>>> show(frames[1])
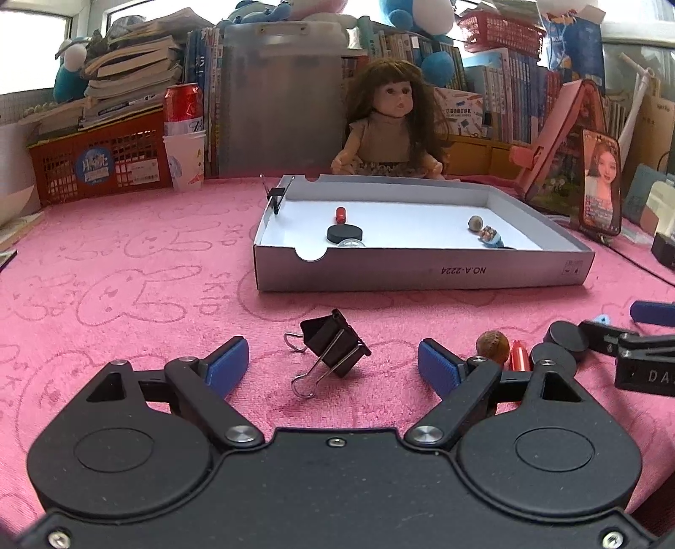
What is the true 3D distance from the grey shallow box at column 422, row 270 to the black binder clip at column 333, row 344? 103 mm
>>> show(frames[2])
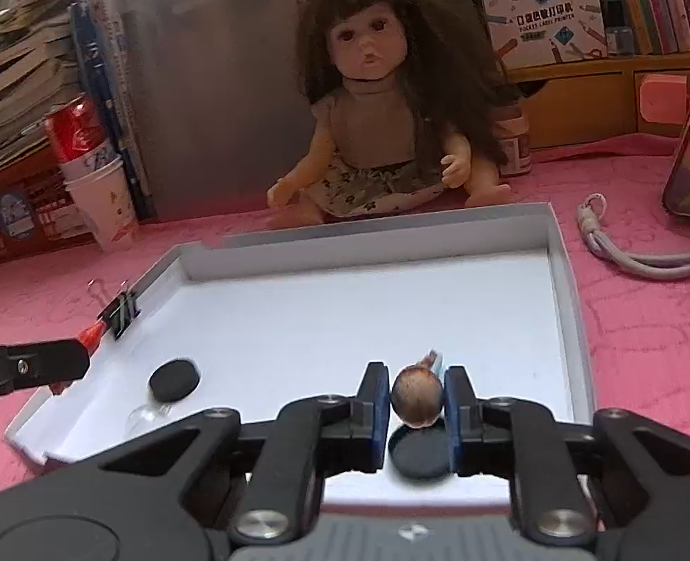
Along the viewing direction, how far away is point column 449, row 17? 386 mm
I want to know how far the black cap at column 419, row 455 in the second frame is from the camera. 215 mm
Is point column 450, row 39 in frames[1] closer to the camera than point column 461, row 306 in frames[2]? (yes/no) no
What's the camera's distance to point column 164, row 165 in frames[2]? 581 mm
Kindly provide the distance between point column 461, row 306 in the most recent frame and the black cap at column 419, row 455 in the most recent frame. 118 mm
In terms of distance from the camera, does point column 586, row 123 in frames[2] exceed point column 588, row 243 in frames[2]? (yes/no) yes
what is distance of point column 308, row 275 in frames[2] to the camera 391 mm
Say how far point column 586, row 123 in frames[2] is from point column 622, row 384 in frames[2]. 339 mm
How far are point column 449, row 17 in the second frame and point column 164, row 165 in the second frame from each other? 370 mm
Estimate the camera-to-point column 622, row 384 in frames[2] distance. 219 mm
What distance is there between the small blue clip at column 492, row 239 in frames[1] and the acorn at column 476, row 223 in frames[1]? 41 mm
